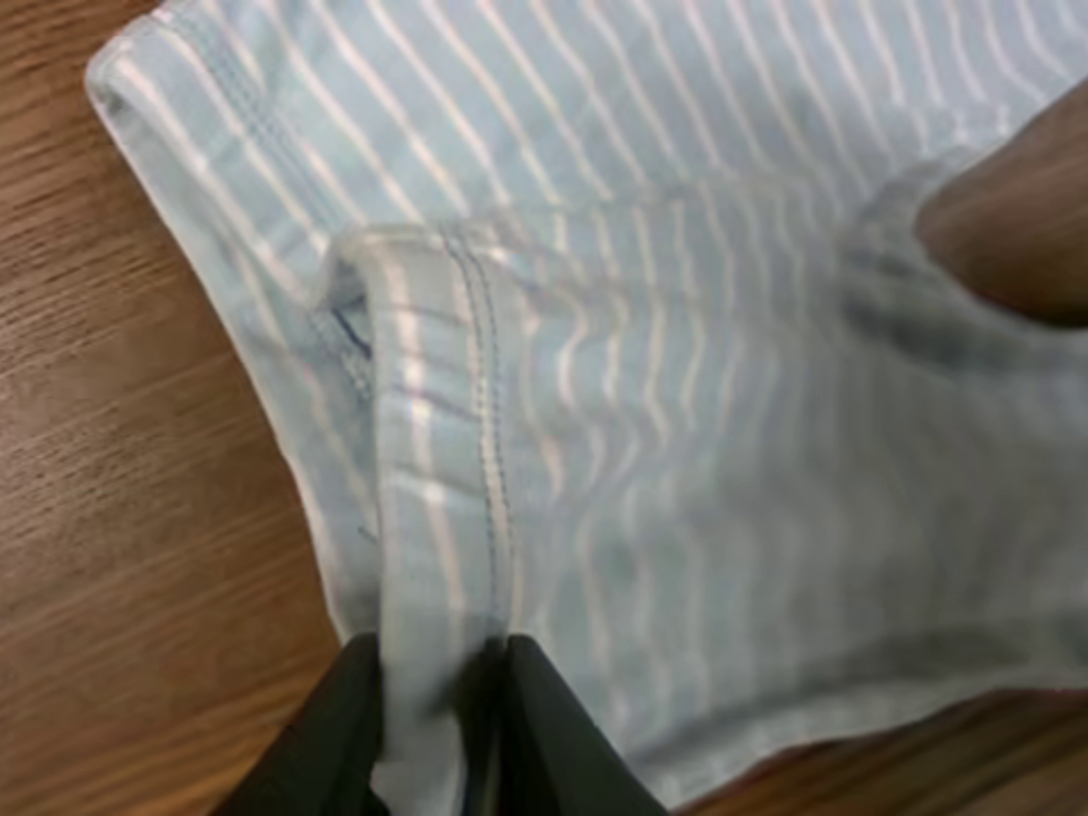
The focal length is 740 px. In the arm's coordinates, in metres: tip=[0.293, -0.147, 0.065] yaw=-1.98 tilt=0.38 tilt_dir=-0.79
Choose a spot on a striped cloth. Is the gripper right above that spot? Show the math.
Striped cloth: at (683, 445)
Where the gripper would land: (399, 520)
Offset right in the image: about 0.068 m
Offset up in the image: about 0.016 m
Image right, in the arm's axes = (cos(yaw), sin(yaw)) = (cos(-1.98), sin(-1.98)) = (-0.398, -0.917)
Image up, in the arm's axes = (-sin(yaw), cos(yaw)) = (0.917, -0.398)
Move = offset right * image right + offset up * image up = 0.068 * (-0.398, -0.917) + 0.016 * (0.917, -0.398) = (-0.012, -0.069) m
Goal = tip + move = (0.293, -0.147) + (-0.012, -0.069) = (0.281, -0.216) m
Distance to move = sqrt((-0.012)^2 + (-0.069)^2) = 0.070 m
Lined up (within 0.02 m)? 0.070 >= 0.02, so no
